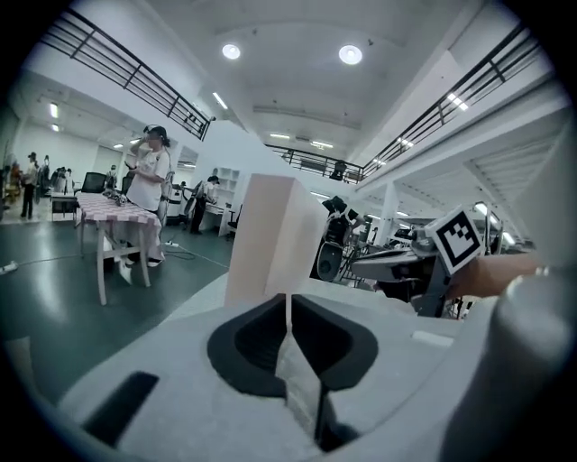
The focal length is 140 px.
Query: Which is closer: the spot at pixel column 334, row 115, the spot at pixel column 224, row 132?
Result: The spot at pixel column 224, row 132.
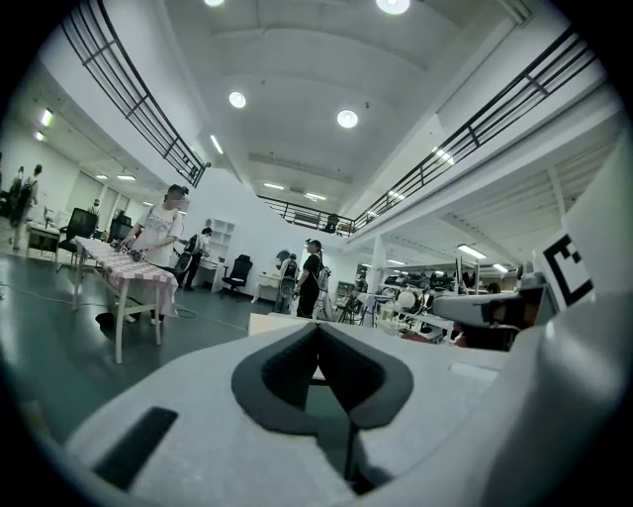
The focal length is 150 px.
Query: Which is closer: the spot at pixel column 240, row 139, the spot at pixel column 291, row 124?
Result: The spot at pixel column 291, row 124.
